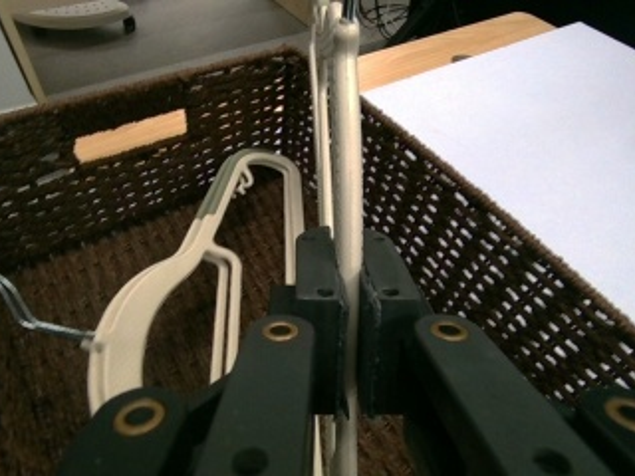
Question: Which one is less deep in the scene, the spot at (354, 118) or the spot at (497, 56)?
Answer: spot at (354, 118)

Question: How far are the spot at (300, 371) and the basket at (493, 227) from each other (millimeters)?
Answer: 202

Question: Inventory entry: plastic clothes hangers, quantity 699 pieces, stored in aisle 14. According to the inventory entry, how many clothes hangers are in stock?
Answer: 699 pieces

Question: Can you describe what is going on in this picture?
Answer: A dark gripper is holding a pale plastic hanger upright over a brown woven basket. Another pale hanger with a metal hook lies in the basket on the left. A light wooden surface with a white sheet on it is to the right, and a grey floor is visible in the background.

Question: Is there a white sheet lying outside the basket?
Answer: Yes, a white sheet lies on the wooden surface to the right of the basket.

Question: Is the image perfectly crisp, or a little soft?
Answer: A little soft and grainy

Question: Of the two, the basket at (493, 227) and the spot at (217, 121), which is closest to the camera?
Answer: basket at (493, 227)

